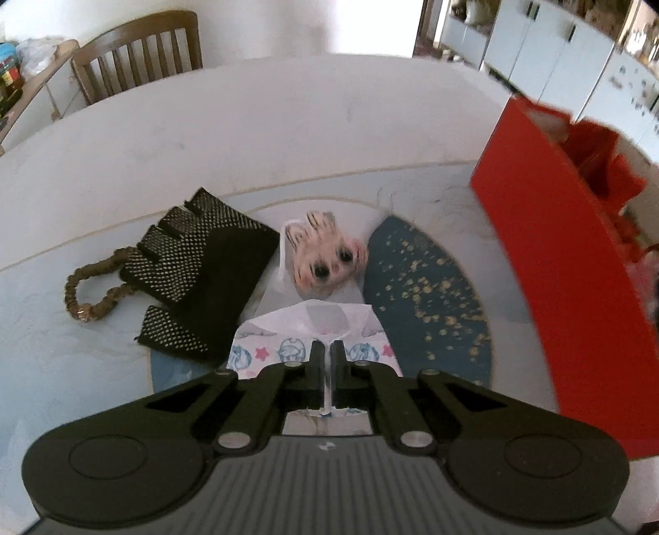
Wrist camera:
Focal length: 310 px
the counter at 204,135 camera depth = 29.3 centimeters
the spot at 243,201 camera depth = 24.7 centimeters
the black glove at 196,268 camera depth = 20.1 centimeters
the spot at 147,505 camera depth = 3.3 centimeters
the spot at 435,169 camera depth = 28.1 centimeters
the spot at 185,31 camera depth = 66.1 centimeters
